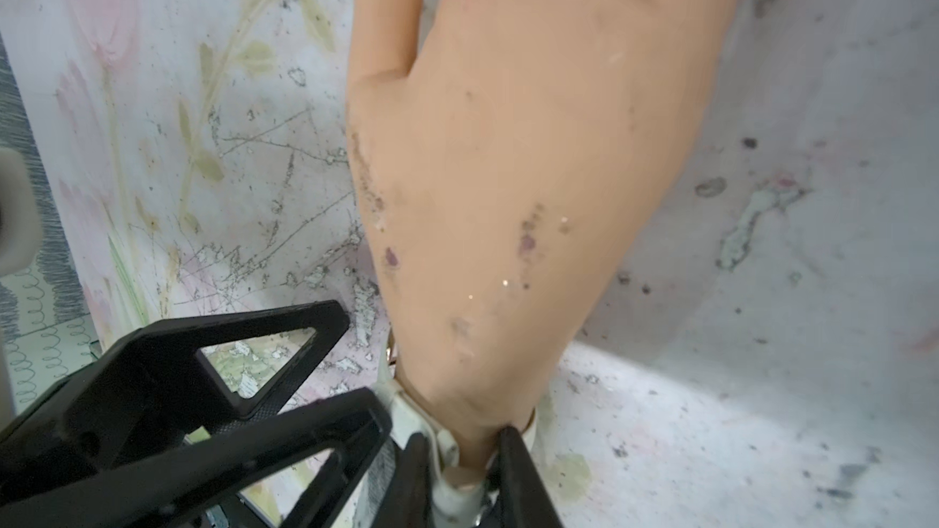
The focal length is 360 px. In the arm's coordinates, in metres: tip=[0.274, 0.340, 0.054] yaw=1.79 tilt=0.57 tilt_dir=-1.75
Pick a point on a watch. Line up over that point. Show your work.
Watch: at (449, 493)
Where the gripper would land: (460, 451)
Gap right in the image ≈ 0.002 m
Gap up in the image ≈ -0.004 m
Image right, in the arm's axes = (cos(yaw), sin(yaw)) = (cos(1.79), sin(1.79)) = (-0.217, 0.976)
Image up, in the arm's axes = (-sin(yaw), cos(yaw)) = (-0.976, -0.217)
Move = gap right × image right + gap up × image up = 0.002 × (-0.217, 0.976) + (-0.004) × (-0.976, -0.217) = (0.003, 0.003) m
Goal = tip + move = (0.274, 0.340) + (0.003, 0.003) = (0.277, 0.343) m
Length of the move = √(0.003² + 0.003²) = 0.004 m
Lined up to begin with (within 0.02 m)? 0.004 < 0.02, so yes
